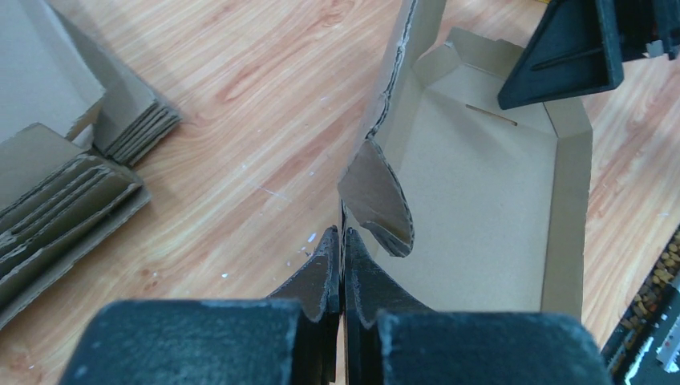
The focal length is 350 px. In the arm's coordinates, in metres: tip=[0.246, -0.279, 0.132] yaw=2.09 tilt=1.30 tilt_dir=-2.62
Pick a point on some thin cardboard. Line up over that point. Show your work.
Thin cardboard: pixel (50, 90)
Spot straight below the gripper: (339, 281)
Gap right in the image: about -0.204 m
Gap up in the image: about 0.115 m
Image right, in the arm's axes = (cos(yaw), sin(yaw)) = (cos(2.09), sin(2.09)) = (-0.496, 0.868)
Image up, in the arm's axes = (-sin(yaw), cos(yaw)) = (-0.868, -0.496)
Move = gap right * image right + gap up * image up = -0.204 * (-0.496, 0.868) + 0.115 * (-0.868, -0.496) = (0.001, -0.234) m
New position = tip + move = (0.246, -0.279) + (0.001, -0.234) = (0.247, -0.513) m
Length of the move = sqrt(0.001^2 + (-0.234)^2) = 0.234 m
Lined up already (within 0.02 m)? 0.234 >= 0.02, so no
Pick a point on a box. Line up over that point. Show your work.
Box: pixel (463, 184)
Spot straight below the gripper: (339, 281)
Gap right in the image: about 0.100 m
Gap up in the image: about 0.079 m
Image right, in the arm's axes = (cos(yaw), sin(yaw)) = (cos(2.09), sin(2.09)) = (-0.496, 0.868)
Image up, in the arm's axes = (-sin(yaw), cos(yaw)) = (-0.868, -0.496)
Move = gap right * image right + gap up * image up = 0.100 * (-0.496, 0.868) + 0.079 * (-0.868, -0.496) = (-0.118, 0.048) m
New position = tip + move = (0.246, -0.279) + (-0.118, 0.048) = (0.128, -0.231) m
Length of the move = sqrt((-0.118)^2 + 0.048^2) = 0.127 m
Lined up already (within 0.02 m)? 0.127 >= 0.02, so no
